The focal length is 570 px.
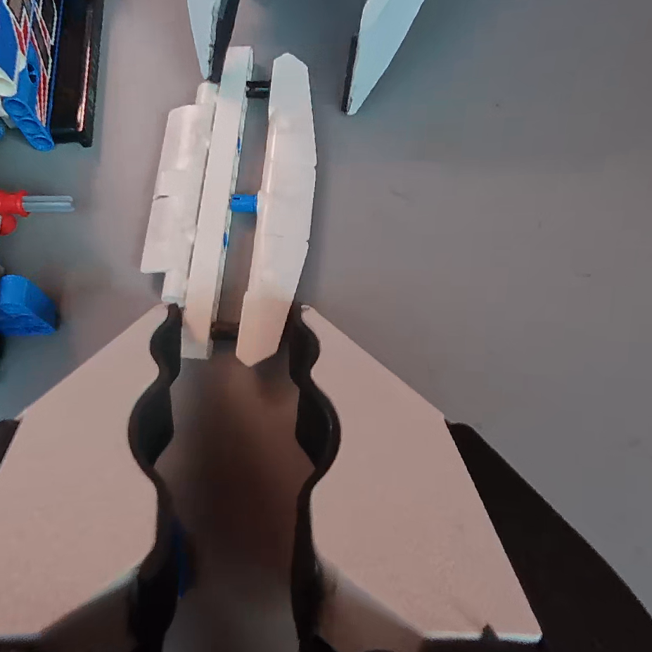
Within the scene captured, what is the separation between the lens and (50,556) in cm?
6.5

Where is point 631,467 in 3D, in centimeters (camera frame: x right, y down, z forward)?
(7.0, 3.5, 14.5)

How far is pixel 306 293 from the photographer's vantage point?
0.161 meters

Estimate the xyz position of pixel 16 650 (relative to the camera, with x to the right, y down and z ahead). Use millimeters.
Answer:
(-34, 36, 55)

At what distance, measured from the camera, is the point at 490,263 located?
16.5 cm

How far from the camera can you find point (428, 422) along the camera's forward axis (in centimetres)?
9.8

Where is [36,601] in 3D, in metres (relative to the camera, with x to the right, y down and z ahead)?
(-0.034, 0.033, 0.059)

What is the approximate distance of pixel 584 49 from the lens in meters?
0.190

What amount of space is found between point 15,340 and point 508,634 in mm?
146

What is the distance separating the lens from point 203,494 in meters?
0.140

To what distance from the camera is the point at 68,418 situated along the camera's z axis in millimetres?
88

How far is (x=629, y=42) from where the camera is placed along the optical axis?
7.51 inches

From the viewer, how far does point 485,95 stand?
185 mm
